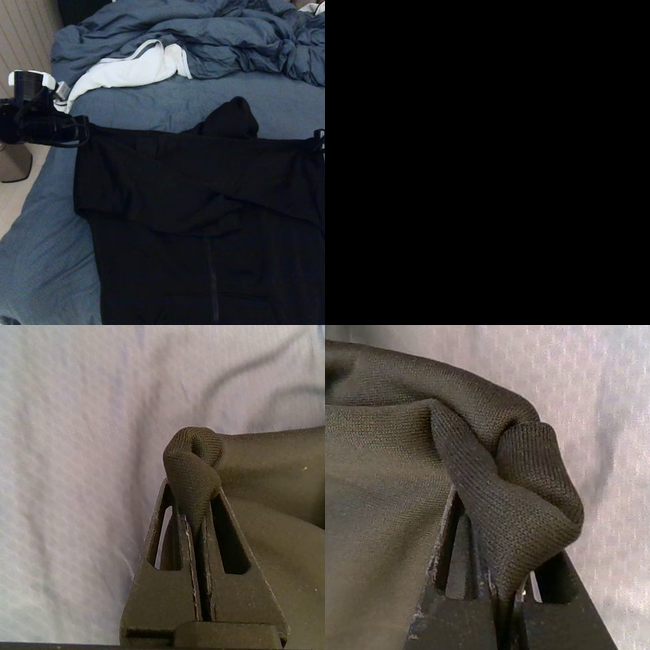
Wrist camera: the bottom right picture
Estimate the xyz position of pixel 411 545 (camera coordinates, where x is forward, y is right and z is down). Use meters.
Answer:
(0.163, -0.033, 0.025)

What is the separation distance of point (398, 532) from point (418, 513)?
0.013m

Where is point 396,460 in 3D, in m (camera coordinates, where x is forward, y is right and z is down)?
(0.152, -0.036, -0.011)

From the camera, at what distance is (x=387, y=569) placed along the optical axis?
0.550 ft

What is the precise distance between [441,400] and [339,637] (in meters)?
0.123

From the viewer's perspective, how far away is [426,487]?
0.155m

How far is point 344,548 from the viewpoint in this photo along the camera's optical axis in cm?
16.7

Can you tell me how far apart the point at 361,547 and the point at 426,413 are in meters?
0.065

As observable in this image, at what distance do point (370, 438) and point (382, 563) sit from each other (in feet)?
0.179

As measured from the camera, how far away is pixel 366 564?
16.5 cm

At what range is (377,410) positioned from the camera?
5.83 inches

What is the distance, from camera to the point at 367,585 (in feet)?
0.556

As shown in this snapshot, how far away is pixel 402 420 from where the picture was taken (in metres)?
0.148

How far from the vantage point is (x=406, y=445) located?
0.493 feet

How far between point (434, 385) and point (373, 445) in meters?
0.034

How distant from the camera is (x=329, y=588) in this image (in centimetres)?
17.1

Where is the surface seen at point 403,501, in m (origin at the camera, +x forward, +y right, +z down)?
(0.158, -0.035, 0.006)
